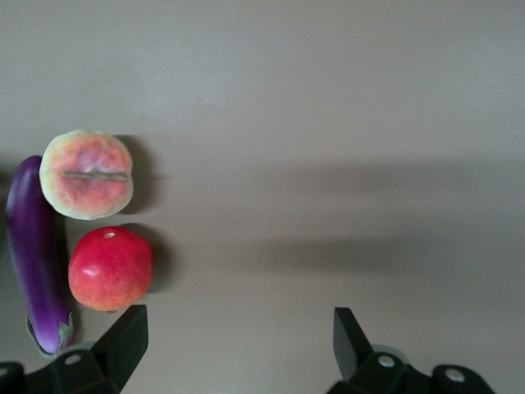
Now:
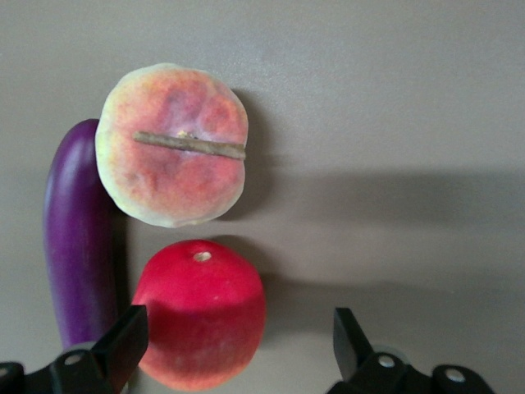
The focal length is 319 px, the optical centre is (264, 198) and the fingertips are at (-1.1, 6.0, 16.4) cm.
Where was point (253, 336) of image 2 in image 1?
[141, 277]
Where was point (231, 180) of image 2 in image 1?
[120, 192]
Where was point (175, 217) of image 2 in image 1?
[89, 214]
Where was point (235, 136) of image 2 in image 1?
[122, 168]
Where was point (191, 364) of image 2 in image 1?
[103, 291]
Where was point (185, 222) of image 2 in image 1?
[96, 216]
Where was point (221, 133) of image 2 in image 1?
[112, 167]
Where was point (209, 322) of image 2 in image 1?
[112, 268]
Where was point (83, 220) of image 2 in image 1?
[34, 219]
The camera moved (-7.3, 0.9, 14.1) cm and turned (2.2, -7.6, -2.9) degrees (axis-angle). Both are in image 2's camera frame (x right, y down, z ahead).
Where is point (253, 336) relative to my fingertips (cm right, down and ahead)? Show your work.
Match in image 1: (141, 277)
Lens distortion: small
With the camera's turn undone = (141, 277) rotated by (-2.2, 7.6, 2.9) degrees = (183, 281)
Parallax in x = 183 - 253 = -70 px
Pixels from centre = 183 - 264 = -81 px
Depth = (focal length * move right - pixels from centre * move ahead) / parallax = (319 * (-7.3) - (-81) * 14.1) / (-70) = (-2328.7 - (-1142.1)) / (-70) = -1186.6 / (-70) = 17.0 cm
Right of the camera = (x - centre x) * depth / focal length = (253 - 264) * 17.0 / 319 = -0.6 cm
Down from the camera = (y - centre y) * depth / focal length = (336 - 198) * 17.0 / 319 = 7.4 cm
From the fingertips = (right, down, depth) - fingertips = (-0.6, 7.4, 17.0) - (-1.1, 6.0, 16.4) = (0.5, 1.4, 0.6) cm
Would the fingertips close on that exact spot? maybe
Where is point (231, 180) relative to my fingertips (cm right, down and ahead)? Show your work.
Match in image 1: (120, 192)
Lens distortion: small
With the camera's turn undone = (120, 192) rotated by (-2.2, 7.6, 2.9) degrees = (169, 198)
Parallax in x = 169 - 231 = -62 px
Pixels from centre = 169 - 264 = -95 px
Depth = (focal length * move right - pixels from centre * move ahead) / parallax = (319 * (-7.3) - (-95) * 14.1) / (-62) = (-2328.7 - (-1339.5)) / (-62) = -989.2 / (-62) = 16.0 cm
Right of the camera = (x - centre x) * depth / focal length = (231 - 264) * 16.0 / 319 = -1.7 cm
Down from the camera = (y - centre y) * depth / focal length = (180 - 198) * 16.0 / 319 = -0.9 cm
From the fingertips = (right, down, depth) - fingertips = (-1.7, -0.9, 16.0) - (-1.1, 6.0, 16.4) = (-0.6, -6.9, -0.4) cm
Would the fingertips close on that exact spot? no
